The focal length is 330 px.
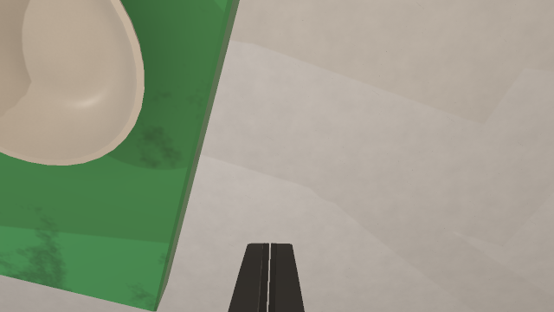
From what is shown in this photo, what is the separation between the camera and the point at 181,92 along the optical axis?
0.164m

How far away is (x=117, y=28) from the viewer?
0.141m

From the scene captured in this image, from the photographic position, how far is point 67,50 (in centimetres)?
15.2

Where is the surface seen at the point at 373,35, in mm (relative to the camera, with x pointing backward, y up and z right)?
(-862, 311, 250)

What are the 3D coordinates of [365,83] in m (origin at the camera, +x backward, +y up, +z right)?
(-0.924, 0.201, 0.247)

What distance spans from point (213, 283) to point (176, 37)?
1.355 meters

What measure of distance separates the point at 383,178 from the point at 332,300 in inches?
24.22

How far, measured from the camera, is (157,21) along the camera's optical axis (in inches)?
5.81

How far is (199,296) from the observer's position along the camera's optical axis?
140.2cm

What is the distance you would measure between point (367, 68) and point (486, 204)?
2.101 ft

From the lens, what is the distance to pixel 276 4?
83.5cm

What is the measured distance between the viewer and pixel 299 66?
2.979ft

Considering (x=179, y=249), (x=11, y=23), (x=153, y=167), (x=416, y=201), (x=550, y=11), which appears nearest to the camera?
(x=11, y=23)

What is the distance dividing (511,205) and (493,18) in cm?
62.7

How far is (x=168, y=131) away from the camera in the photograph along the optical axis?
0.174m

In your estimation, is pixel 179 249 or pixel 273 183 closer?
pixel 273 183

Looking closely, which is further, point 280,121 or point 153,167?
point 280,121
